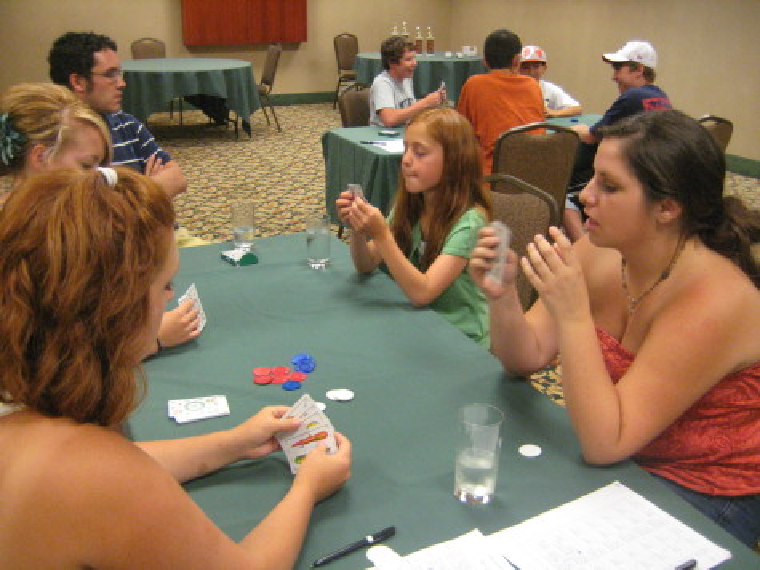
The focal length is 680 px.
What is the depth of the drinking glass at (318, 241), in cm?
222.1
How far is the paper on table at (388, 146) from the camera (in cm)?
407.4
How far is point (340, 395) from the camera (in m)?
1.44
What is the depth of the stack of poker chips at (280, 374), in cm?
151.9
